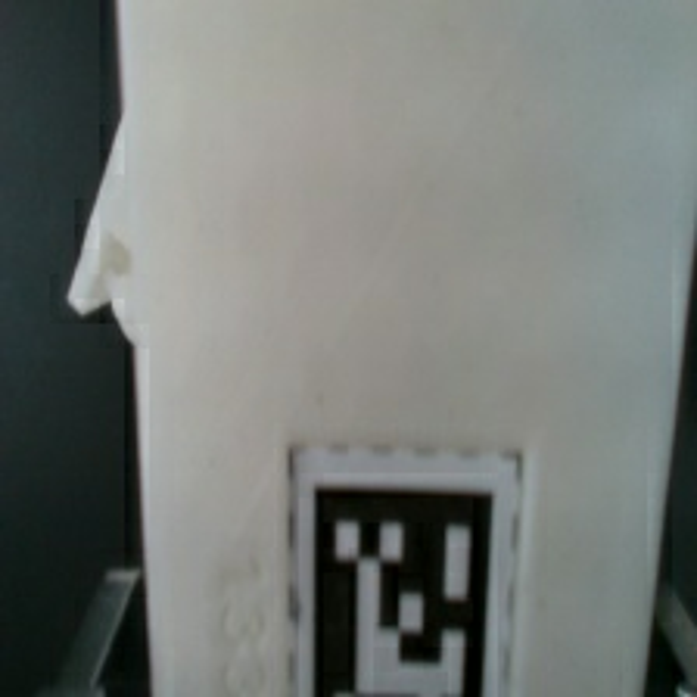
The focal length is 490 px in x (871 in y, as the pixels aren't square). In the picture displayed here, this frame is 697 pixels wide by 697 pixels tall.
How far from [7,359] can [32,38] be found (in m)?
0.087

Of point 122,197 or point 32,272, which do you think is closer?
point 122,197

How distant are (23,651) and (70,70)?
0.167 metres

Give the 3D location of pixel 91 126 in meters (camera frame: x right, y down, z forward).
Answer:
(-0.122, -0.057, 0.230)

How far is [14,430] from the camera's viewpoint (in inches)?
9.53

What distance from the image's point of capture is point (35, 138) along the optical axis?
0.230 meters

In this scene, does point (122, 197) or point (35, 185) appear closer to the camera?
point (122, 197)

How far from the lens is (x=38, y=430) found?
9.54 inches

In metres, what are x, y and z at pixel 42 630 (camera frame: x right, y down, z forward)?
(-0.159, 0.083, 0.252)

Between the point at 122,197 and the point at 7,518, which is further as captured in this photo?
the point at 7,518

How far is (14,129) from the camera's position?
22.9 centimetres

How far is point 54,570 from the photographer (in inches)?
9.81

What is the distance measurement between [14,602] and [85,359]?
0.083m

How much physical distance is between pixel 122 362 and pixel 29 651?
0.101 meters

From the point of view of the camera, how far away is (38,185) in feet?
0.760

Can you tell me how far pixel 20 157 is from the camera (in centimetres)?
23.0

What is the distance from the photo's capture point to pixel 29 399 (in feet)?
0.790

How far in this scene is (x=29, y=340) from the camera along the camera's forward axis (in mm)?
238

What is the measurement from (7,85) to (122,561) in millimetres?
138

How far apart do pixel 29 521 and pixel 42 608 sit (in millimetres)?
26

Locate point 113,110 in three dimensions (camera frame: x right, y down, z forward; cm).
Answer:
(-11.2, -6.1, 23.0)
